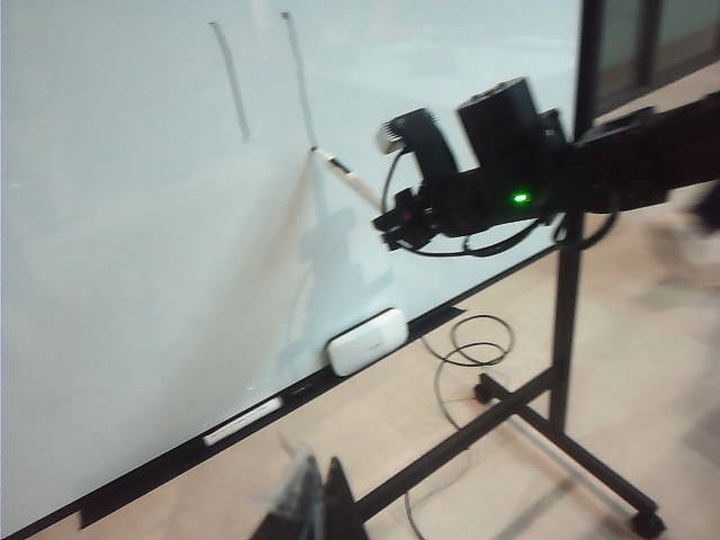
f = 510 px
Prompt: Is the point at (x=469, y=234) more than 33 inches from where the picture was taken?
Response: no

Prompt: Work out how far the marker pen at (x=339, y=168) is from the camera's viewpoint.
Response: about 62.7 centimeters

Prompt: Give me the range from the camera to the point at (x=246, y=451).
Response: about 151.8 centimeters

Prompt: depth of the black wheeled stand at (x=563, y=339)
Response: about 111.8 centimeters

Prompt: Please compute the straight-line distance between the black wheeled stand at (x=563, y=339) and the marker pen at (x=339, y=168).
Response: about 72.6 centimeters

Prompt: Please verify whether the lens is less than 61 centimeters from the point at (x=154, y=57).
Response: yes

